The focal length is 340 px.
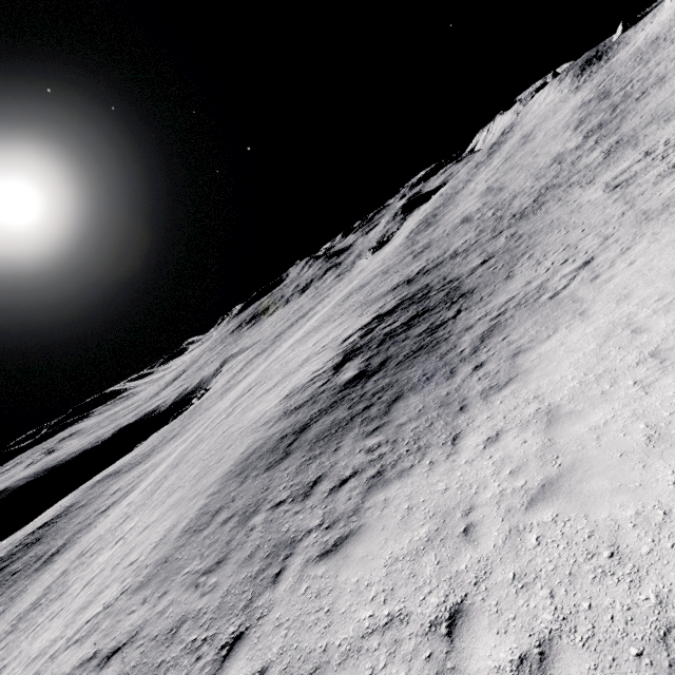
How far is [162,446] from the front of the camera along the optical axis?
55.0 meters

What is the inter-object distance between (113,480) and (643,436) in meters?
65.9

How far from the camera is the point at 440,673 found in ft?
12.3

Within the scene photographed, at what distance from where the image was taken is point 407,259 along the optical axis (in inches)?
1813

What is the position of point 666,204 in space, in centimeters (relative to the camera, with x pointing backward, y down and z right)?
(-1340, -530, 1304)

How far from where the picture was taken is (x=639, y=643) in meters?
2.93

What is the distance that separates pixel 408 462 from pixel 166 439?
202ft

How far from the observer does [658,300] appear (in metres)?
7.86

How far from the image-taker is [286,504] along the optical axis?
30.6 feet

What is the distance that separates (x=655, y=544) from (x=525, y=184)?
4571 cm

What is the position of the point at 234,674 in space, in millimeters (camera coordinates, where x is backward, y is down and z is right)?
(-5316, 5308, -1620)

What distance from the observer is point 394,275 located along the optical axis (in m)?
40.1

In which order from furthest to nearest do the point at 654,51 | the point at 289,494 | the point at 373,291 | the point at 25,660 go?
the point at 654,51
the point at 373,291
the point at 25,660
the point at 289,494

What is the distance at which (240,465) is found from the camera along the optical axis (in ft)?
45.2

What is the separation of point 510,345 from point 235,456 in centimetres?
1219

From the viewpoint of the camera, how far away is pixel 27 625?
19500mm

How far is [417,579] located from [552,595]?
1.93m

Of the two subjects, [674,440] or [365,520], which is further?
[365,520]

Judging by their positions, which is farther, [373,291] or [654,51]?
[654,51]

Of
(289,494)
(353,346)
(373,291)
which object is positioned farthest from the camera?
(373,291)

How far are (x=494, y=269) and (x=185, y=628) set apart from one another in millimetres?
21282

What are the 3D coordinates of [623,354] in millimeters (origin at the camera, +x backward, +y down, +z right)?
(-6836, 352, 5800)

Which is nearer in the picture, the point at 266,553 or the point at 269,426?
the point at 266,553
